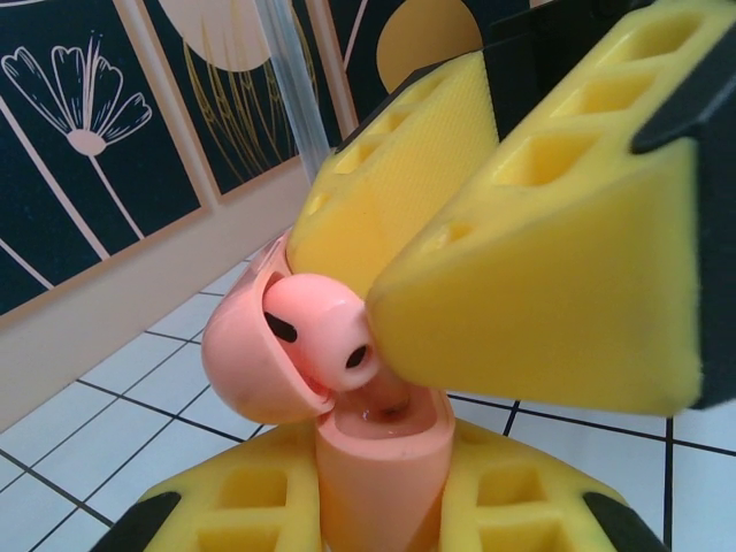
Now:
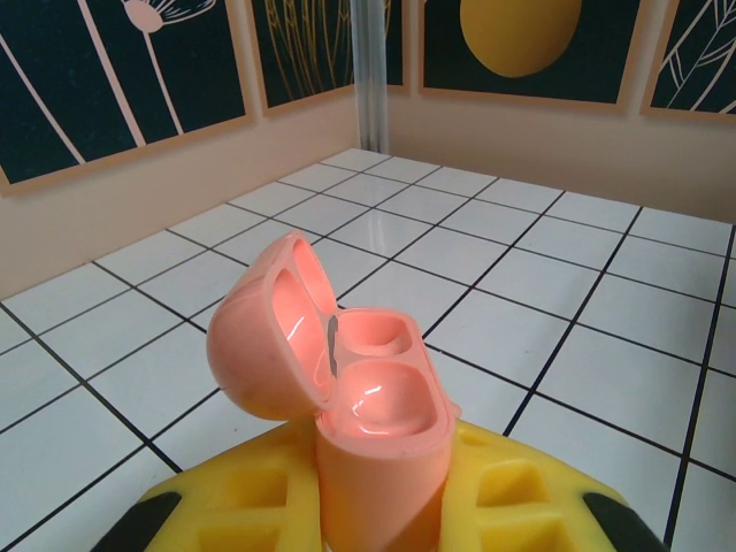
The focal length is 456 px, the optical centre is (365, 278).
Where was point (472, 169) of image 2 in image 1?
hidden
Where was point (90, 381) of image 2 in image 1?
[87, 501]
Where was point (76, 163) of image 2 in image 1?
[45, 290]
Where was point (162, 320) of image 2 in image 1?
[152, 422]
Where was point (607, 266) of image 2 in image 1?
hidden
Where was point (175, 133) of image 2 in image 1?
[136, 240]
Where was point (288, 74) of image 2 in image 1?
[233, 160]
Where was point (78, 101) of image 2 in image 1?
[38, 232]
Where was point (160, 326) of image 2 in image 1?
[151, 428]
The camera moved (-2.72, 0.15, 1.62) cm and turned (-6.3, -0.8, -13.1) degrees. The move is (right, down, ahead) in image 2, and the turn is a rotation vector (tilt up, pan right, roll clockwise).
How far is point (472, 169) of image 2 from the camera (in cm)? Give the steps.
In image 1: hidden, so can't triangulate
Depth by eye: about 79.3 cm
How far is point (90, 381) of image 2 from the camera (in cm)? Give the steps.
In image 1: (87, 501)
Lens distortion: small
Without the rotation = (87, 501) rotated by (6.3, 0.8, 13.1) degrees = (70, 377)
Parallax in x = 70 - 90 = -20 px
Pixels from centre = 70 - 365 = -295 px
Depth = (focal length * move right - pixels from centre * move ahead) / parallax = (456 * (-2.72) - (-295) * 1.62) / (-20) = (-1240.32 - (-477.9)) / (-20) = -762.42 / (-20) = 38.1 cm
